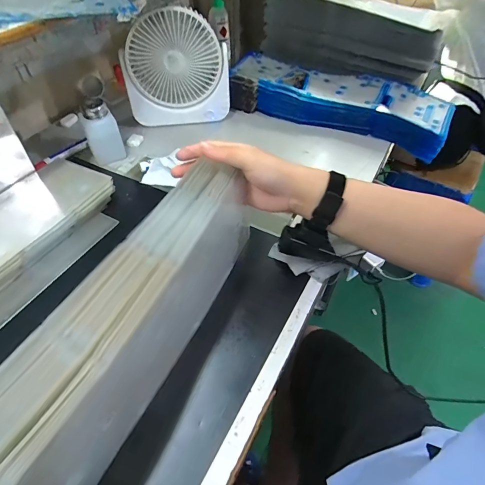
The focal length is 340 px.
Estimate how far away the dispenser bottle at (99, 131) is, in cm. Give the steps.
Endpoints: (91, 98), (112, 163)
True span ≈ 11.9 cm
Apparent span = sqrt((112 - 91)^2 + (163 - 98)^2) = 68 px
Depth = focal length * true span / apparent span = 340 * 11.9 / 68 = 59.5 cm
